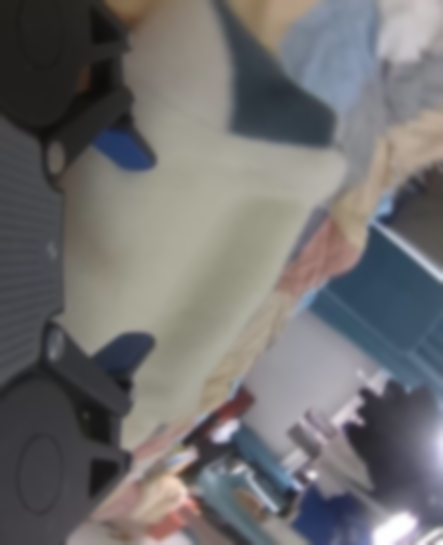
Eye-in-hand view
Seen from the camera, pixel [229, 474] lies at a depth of 1.49 metres.
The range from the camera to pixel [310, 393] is 2.06 metres.
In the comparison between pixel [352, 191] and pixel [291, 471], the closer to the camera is pixel [352, 191].
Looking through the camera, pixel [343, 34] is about 0.25 metres away.
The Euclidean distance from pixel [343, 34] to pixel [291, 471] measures 2.41 metres.
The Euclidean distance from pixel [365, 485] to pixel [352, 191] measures 1.54 metres.
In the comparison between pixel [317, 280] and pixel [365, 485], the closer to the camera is pixel [317, 280].
